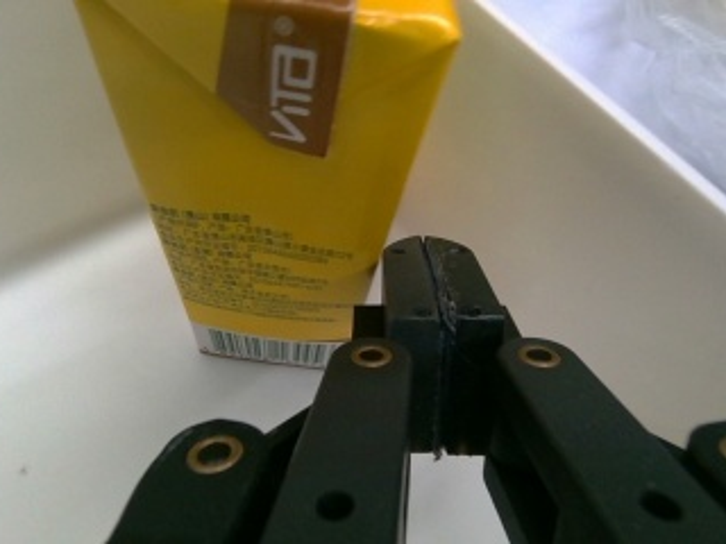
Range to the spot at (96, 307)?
142 mm
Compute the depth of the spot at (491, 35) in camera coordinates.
105 mm
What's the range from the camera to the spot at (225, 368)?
139 mm
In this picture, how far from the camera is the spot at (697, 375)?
105 mm
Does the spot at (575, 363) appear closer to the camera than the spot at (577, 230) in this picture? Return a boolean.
true
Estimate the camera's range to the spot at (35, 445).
124 mm
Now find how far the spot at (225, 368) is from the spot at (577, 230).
99 mm
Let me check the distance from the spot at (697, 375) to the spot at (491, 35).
87 mm
